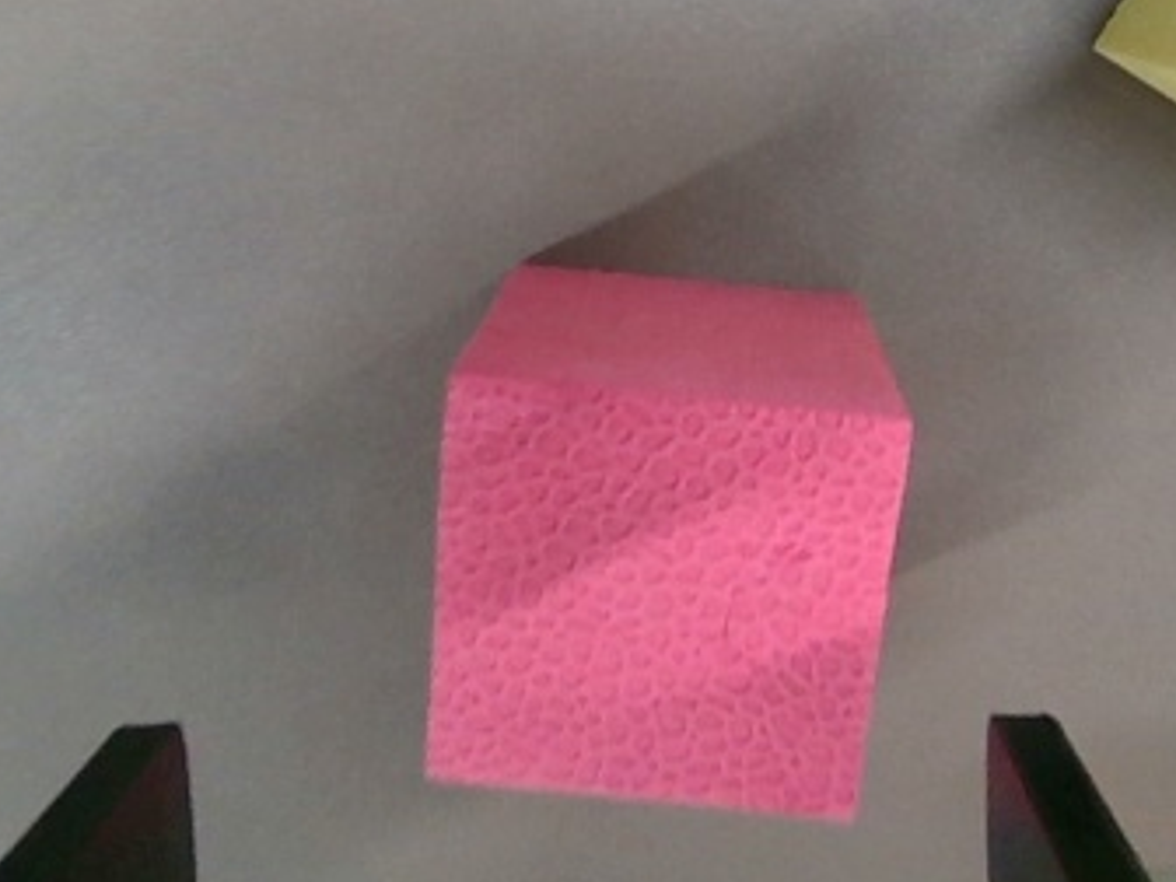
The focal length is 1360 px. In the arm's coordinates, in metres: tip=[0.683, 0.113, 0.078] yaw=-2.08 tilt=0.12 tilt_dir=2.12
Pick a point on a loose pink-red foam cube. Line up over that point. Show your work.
Loose pink-red foam cube: pixel (663, 544)
Spot straight below the gripper: (605, 671)
Error right in the image ≈ 0.008 m
Error up in the image ≈ 0.018 m
Image right, in the arm's axes = (cos(yaw), sin(yaw)) = (cos(-2.08), sin(-2.08)) = (-0.487, -0.873)
Image up, in the arm's axes = (-sin(yaw), cos(yaw)) = (0.873, -0.487)
Move = error right × image right + error up × image up = 0.008 × (-0.487, -0.873) + 0.018 × (0.873, -0.487) = (0.012, -0.016) m
Target = tip + move = (0.683, 0.113) + (0.012, -0.016) = (0.695, 0.097) m
Length of the move = √(0.012² + (-0.016)²) = 0.02000 m
Lined up before moving (within 0.02 m)? 0.02000 ≥ 0.02, so no
